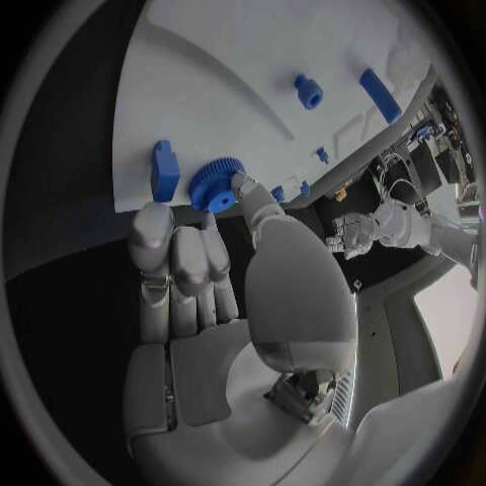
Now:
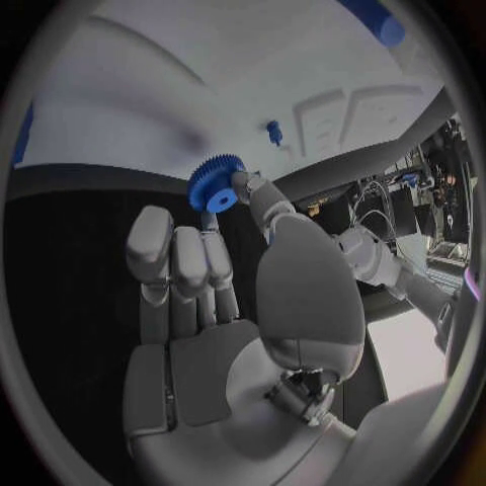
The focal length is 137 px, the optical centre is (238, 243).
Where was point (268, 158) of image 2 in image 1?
[313, 170]
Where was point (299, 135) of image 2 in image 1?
[334, 148]
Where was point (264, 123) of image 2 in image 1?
[315, 150]
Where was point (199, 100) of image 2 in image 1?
[284, 149]
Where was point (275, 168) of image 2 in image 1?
[316, 175]
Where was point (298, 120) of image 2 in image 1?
[335, 141]
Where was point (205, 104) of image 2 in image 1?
[286, 150]
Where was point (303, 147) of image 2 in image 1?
[336, 154]
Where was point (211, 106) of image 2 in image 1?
[289, 151]
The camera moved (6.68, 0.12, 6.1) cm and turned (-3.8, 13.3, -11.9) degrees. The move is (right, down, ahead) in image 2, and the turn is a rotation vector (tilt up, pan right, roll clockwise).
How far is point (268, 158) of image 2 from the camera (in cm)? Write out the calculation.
In image 1: (313, 170)
Lens distortion: too large to triangulate
Depth by eye ~ 19.3 cm
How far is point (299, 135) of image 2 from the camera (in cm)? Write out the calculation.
In image 1: (334, 148)
Lens distortion: too large to triangulate
Depth by eye ~ 14.5 cm
